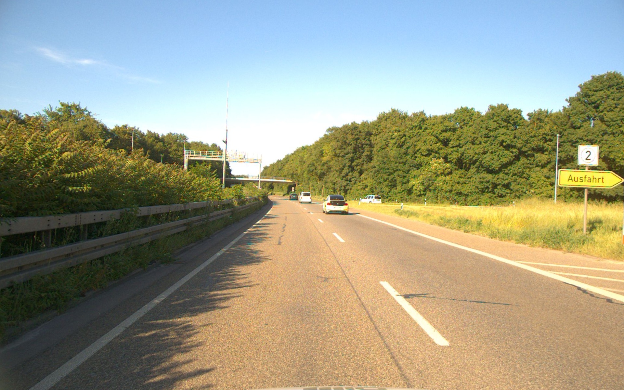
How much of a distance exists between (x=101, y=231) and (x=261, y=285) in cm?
306

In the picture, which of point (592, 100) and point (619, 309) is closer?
point (619, 309)

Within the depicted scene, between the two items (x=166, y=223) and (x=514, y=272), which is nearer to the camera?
(x=514, y=272)

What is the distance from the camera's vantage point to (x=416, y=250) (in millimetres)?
14913

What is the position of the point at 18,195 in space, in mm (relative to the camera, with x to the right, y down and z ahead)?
(-4026, 43, 7067)

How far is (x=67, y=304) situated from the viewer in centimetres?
674

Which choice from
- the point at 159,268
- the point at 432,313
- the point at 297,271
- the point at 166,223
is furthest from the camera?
the point at 166,223

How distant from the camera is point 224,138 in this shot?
34169mm

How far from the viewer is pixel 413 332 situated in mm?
6021

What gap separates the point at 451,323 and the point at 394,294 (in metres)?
1.82

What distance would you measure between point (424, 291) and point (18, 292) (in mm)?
5802

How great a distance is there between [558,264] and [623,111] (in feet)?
202

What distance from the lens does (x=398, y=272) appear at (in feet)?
34.9

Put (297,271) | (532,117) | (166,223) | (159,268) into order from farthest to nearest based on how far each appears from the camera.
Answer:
(532,117) > (166,223) > (159,268) > (297,271)

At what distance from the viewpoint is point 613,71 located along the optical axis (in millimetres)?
67654

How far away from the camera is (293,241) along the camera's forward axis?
17299 mm

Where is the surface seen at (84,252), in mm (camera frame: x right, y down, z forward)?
(-3511, 875, 7908)

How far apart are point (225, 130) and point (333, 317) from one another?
28865 millimetres

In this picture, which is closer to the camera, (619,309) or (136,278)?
(619,309)

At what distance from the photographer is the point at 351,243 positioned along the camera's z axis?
16.8 metres

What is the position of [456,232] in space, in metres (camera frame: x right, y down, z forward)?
(5.98, 1.68, 22.58)

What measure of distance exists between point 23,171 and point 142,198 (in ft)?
17.6

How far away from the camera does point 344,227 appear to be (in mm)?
24360
